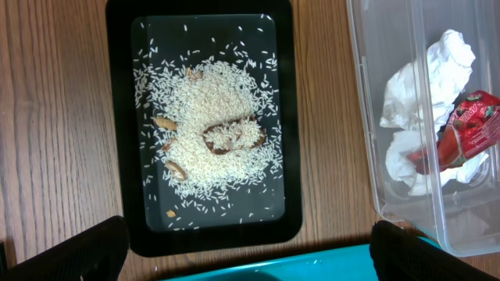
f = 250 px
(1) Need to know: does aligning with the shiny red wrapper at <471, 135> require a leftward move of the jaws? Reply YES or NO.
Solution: NO
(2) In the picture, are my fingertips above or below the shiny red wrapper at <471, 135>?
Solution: The fingertips appear below the shiny red wrapper at <471, 135> in the picture.
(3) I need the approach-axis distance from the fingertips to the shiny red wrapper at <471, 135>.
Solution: Projected onto the approach axis, the distance from the fingertips to the shiny red wrapper at <471, 135> comes to 204 millimeters.
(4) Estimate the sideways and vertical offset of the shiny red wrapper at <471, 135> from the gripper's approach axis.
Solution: The in-plane displacement from the gripper axis to the shiny red wrapper at <471, 135> amounts to 265 millimeters to the right and 54 millimeters down.
